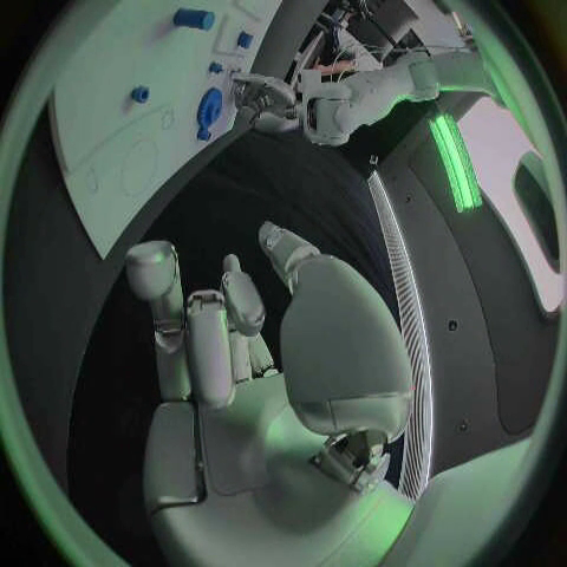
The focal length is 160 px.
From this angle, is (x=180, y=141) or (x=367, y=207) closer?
(x=180, y=141)

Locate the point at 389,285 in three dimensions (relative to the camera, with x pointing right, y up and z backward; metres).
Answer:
(1.138, -0.017, -1.423)

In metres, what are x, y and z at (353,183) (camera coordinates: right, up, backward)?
(1.043, 1.116, -1.928)

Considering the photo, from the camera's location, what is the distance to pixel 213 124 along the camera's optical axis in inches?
9.91

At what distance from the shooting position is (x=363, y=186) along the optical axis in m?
2.19

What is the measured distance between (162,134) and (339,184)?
181.8 centimetres

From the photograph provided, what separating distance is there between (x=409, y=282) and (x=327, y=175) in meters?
1.23

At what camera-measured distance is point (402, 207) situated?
1.68 m

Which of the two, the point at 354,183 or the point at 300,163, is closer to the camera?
the point at 300,163

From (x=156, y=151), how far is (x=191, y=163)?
143 millimetres

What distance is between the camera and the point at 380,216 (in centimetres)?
197.8

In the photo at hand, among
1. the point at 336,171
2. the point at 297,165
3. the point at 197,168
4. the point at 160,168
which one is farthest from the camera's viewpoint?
the point at 336,171

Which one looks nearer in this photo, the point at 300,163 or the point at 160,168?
the point at 160,168

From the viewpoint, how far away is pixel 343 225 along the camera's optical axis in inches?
50.44

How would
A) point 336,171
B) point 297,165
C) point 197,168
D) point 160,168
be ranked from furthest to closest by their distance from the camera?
point 336,171 > point 297,165 > point 197,168 > point 160,168

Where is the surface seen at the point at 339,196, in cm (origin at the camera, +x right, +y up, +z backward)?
(61.0, 70.1, -145.9)

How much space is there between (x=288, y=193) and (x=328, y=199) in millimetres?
486

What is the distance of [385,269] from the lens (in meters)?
1.50

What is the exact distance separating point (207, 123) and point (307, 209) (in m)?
0.94

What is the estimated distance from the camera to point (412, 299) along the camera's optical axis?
120.8 centimetres

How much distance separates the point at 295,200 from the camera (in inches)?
40.69

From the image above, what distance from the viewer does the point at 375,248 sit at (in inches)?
59.73

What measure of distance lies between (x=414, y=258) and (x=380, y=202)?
3.566 feet
